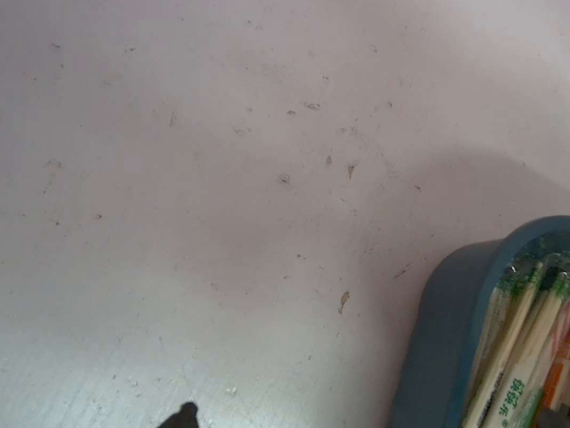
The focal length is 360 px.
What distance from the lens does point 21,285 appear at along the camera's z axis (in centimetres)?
16.1

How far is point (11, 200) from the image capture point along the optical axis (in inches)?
6.44

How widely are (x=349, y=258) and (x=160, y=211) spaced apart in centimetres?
8.7

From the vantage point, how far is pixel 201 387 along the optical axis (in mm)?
165

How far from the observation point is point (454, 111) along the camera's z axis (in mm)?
194

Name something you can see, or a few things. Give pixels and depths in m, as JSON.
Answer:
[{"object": "chopsticks", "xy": [515, 360], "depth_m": 0.166}]

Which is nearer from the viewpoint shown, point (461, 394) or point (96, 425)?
point (461, 394)

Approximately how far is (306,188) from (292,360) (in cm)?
7.7

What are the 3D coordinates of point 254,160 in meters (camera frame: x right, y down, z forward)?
(-0.012, -0.023, 0.177)

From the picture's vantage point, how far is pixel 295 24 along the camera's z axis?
18.6 centimetres

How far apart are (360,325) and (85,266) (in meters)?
0.122

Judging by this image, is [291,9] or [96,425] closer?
[96,425]

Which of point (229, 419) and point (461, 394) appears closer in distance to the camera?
point (461, 394)

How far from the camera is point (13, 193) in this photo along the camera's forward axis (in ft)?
0.538

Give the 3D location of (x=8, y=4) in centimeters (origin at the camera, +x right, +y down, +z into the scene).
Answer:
(-10.4, -7.6, 17.1)

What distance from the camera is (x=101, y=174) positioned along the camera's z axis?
0.168 meters

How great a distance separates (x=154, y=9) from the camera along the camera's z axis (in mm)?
178

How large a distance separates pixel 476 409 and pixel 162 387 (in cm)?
14.8
